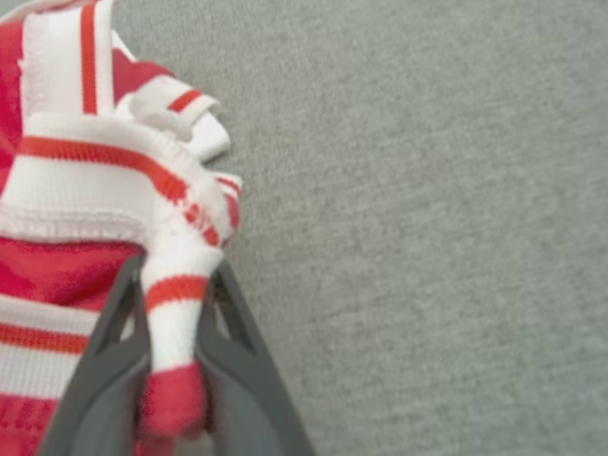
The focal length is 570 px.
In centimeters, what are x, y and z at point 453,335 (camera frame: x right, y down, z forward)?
(3.0, 2.3, 13.1)

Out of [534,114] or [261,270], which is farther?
[534,114]

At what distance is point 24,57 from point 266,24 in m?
0.102

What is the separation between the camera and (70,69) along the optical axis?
5.08 inches

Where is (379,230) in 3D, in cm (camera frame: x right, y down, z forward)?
(1.8, 0.1, 14.8)

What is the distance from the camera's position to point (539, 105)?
168 mm

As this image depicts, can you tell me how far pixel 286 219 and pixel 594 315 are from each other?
0.068m

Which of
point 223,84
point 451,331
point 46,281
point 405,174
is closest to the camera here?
point 46,281

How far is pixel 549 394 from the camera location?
0.405 feet

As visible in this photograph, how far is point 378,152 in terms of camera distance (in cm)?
16.4

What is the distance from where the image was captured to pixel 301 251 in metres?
0.147

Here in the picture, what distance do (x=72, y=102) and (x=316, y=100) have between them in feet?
0.257

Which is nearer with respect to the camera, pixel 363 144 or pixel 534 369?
pixel 534 369

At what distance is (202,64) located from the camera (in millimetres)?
197

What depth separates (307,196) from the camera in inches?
6.16

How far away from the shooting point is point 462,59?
0.184m

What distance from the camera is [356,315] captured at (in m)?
0.136

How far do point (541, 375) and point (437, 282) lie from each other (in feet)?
0.088

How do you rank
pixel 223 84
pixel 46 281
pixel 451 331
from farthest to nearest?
1. pixel 223 84
2. pixel 451 331
3. pixel 46 281

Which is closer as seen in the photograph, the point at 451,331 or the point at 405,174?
the point at 451,331

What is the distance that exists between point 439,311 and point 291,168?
5.5 cm

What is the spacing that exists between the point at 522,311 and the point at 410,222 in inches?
1.22

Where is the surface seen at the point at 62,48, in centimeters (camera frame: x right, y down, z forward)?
(-5.8, -4.5, 13.0)
